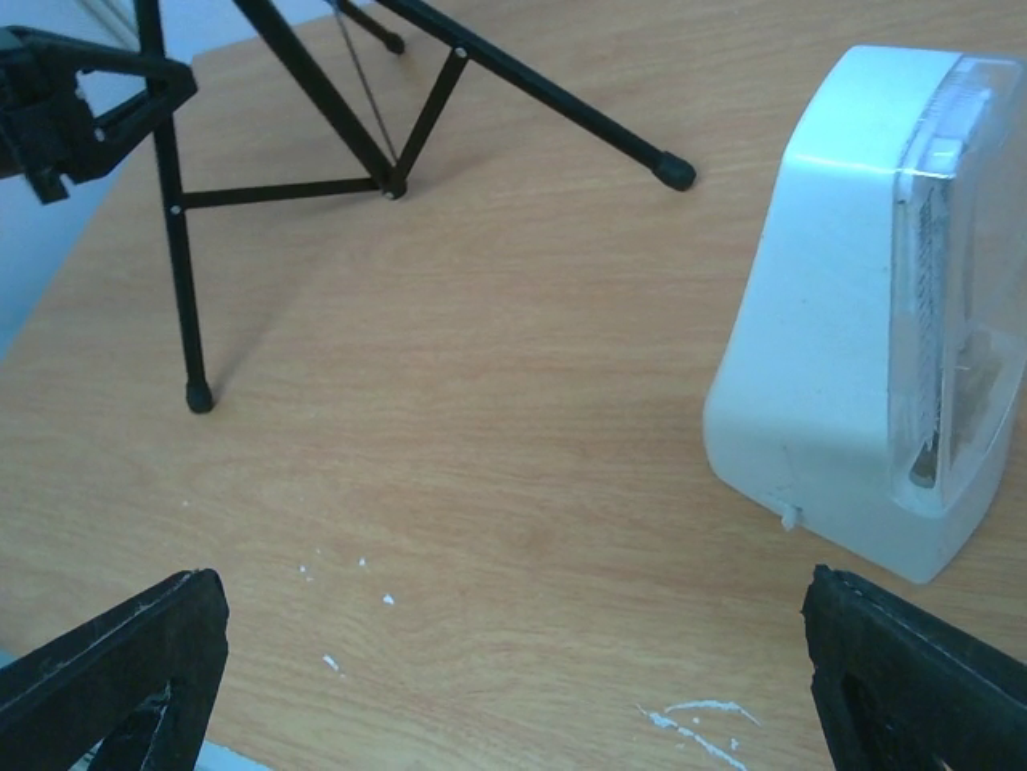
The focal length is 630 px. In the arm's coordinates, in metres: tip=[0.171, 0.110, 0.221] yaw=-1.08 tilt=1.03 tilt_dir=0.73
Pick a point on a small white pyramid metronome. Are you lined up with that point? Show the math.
Small white pyramid metronome: at (860, 413)
Spot straight below the gripper: (704, 700)
Gap right in the picture ≈ 0.071 m
Gap up in the picture ≈ 0.069 m
Picture right, in the arm's axes = (cos(yaw), sin(yaw)) = (cos(-1.08), sin(-1.08)) = (0.471, -0.882)
Picture up, in the arm's axes = (-sin(yaw), cos(yaw)) = (0.882, 0.471)
Move = gap right × picture right + gap up × picture up = 0.071 × (0.471, -0.882) + 0.069 × (0.882, 0.471) = (0.094, -0.030) m
New position = tip + move = (0.171, 0.110) + (0.094, -0.030) = (0.265, 0.080) m
Length of the move = √(0.094² + (-0.030)²) = 0.099 m
Lined up (within 0.02 m)? 0.099 ≥ 0.02, so no
